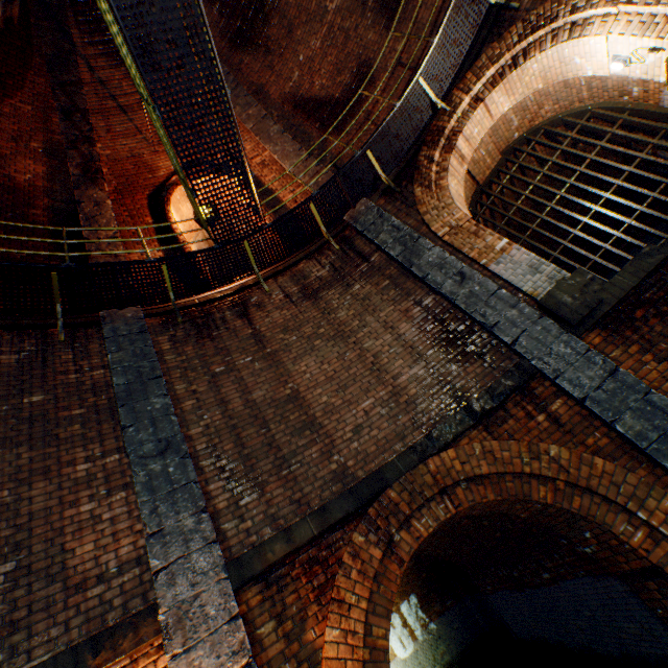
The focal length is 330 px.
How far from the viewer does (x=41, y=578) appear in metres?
3.29

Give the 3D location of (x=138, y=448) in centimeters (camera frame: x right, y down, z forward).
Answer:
(-257, 150, 439)

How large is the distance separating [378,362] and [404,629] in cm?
1567

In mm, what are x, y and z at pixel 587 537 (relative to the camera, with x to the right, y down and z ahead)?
(3215, 2578, 4242)

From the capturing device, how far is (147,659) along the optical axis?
3098 millimetres

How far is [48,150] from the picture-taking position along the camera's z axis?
25.8 feet

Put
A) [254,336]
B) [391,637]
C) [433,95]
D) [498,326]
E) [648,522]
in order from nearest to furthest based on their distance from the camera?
[648,522]
[498,326]
[254,336]
[433,95]
[391,637]

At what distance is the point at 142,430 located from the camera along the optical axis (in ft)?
15.0

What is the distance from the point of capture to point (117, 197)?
8273 millimetres

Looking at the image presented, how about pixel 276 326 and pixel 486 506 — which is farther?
pixel 276 326

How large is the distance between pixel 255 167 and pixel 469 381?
792cm

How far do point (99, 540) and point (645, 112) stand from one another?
12.0 meters

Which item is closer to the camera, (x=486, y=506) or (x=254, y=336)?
(x=486, y=506)

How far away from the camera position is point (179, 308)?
22.2 ft

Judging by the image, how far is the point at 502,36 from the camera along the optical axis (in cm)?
629

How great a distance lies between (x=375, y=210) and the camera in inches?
291

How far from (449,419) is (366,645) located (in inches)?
109

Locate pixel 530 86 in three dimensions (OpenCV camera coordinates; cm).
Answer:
(390, -491, 662)

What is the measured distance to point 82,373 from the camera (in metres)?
5.26

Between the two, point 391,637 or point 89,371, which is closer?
point 89,371

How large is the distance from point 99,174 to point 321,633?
10083mm

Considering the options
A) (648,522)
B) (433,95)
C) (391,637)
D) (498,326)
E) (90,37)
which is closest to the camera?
(648,522)

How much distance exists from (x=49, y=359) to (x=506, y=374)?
7036 millimetres
